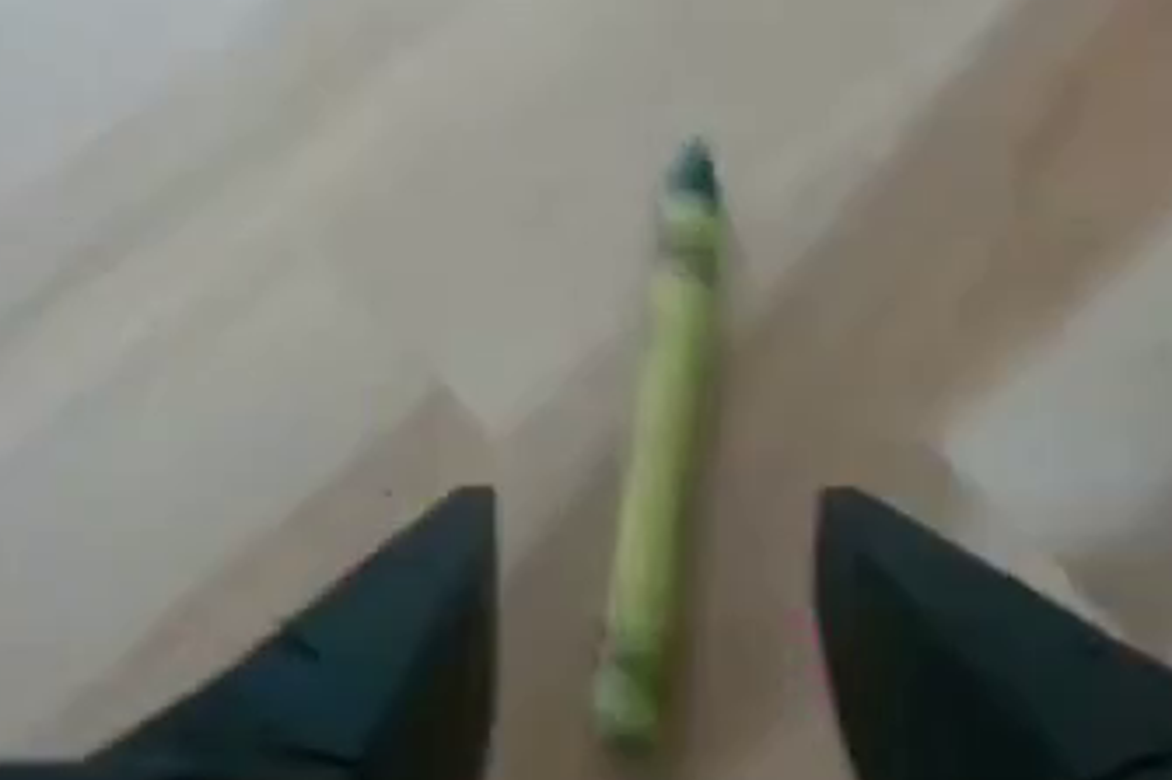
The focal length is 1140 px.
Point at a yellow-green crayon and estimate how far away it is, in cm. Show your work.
Position in the image: (655, 452)
Opposite edges: (625, 747), (706, 147)
Span in pixels = √((706 - 625)² + (747 - 147)²) = 605 px
Physical span ≈ 9.2 cm
Distance = focal length · physical span / span in pixels = 1140 · 9.2 / 605 = 17.3 cm
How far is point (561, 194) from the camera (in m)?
0.18
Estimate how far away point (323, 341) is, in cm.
17.7
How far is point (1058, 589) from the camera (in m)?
0.16
